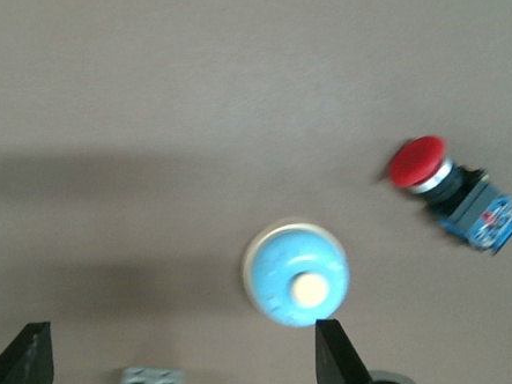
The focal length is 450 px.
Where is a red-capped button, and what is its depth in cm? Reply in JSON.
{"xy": [420, 159], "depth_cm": 26.6}
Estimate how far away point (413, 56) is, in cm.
28.8
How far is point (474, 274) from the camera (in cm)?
30.2
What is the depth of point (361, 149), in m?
0.291
